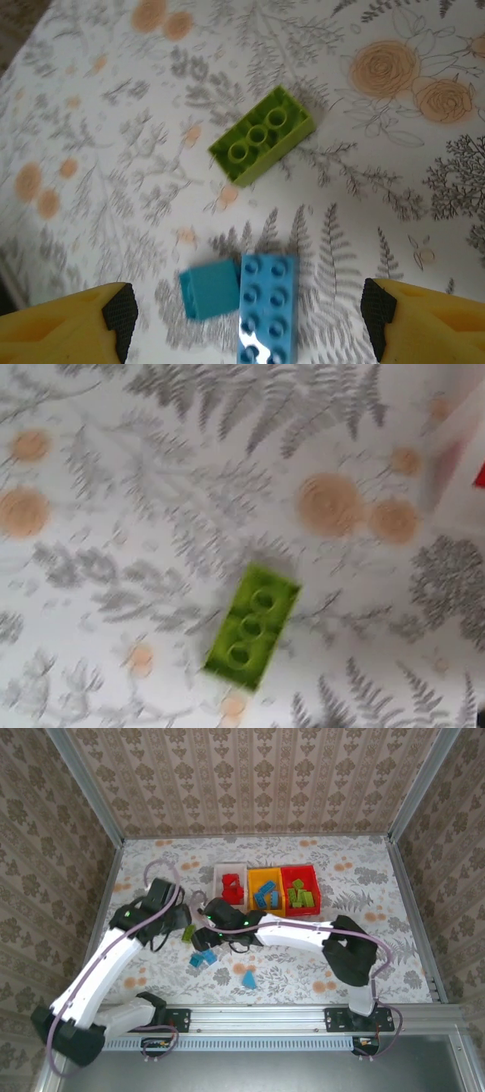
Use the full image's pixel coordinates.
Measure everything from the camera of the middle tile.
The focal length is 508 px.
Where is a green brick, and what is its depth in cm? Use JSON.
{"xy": [253, 624], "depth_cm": 27.1}
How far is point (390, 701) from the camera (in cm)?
29.5
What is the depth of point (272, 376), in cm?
30.9
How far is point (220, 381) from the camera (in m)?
0.305
